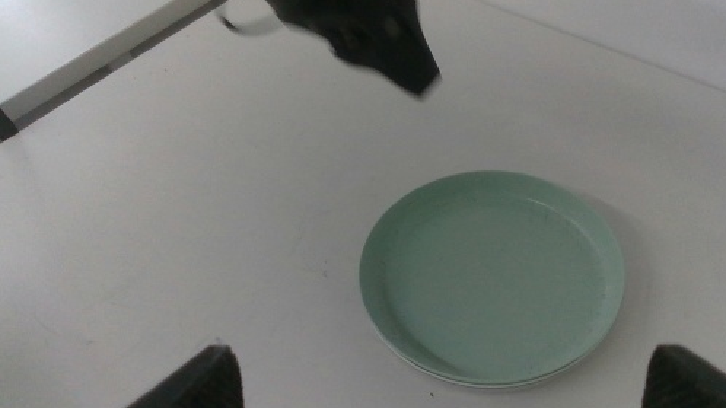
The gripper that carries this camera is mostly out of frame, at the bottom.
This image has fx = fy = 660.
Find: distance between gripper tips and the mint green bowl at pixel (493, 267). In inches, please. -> 14.9 inches
